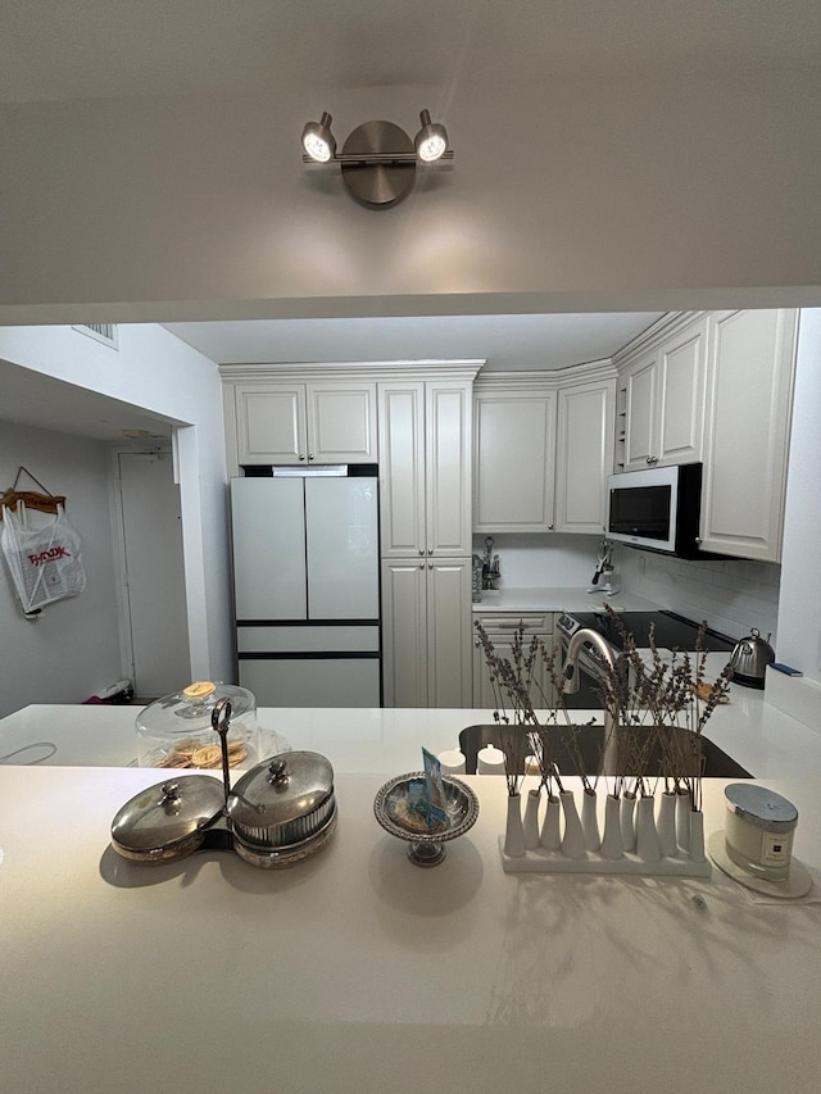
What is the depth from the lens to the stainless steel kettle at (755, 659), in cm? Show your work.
Edge pixels: (752, 628), (752, 688)
Real span parallel to the image plane ≈ 21.6 cm
Span in pixels = 688 − 628 = 60 px
Focal length ≈ 410 px
Distance from the camera = focal length × real span ÷ span in pixels = 410 × 21.6 ÷ 60 = 147.6 cm
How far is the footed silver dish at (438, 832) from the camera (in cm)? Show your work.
Edge pixels: (382, 785), (444, 858)
Real span parallel to the image plane ≈ 15.6 cm
Span in pixels = √((444 − 382)² + (858 − 785)²) = 96 px
Distance from the camera = focal length × real span ÷ span in pixels = 410 × 15.6 ÷ 96 = 66.6 cm
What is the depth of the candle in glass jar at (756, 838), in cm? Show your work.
Edge pixels: (761, 786), (761, 879)
Real span parallel to the image plane ≈ 14.1 cm
Span in pixels = 879 − 786 = 93 px
Distance from the camera = focal length × real span ÷ span in pixels = 410 × 14.1 ÷ 93 = 62.2 cm
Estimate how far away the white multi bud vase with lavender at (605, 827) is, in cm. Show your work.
Edge pixels: (504, 830), (705, 835)
Real span parallel to the image plane ≈ 31.9 cm
Span in pixels = √((705 − 504)² + (835 − 830)²) = 201 px
Distance from the camera = focal length × real span ÷ span in pixels = 410 × 31.9 ÷ 201 = 65.1 cm
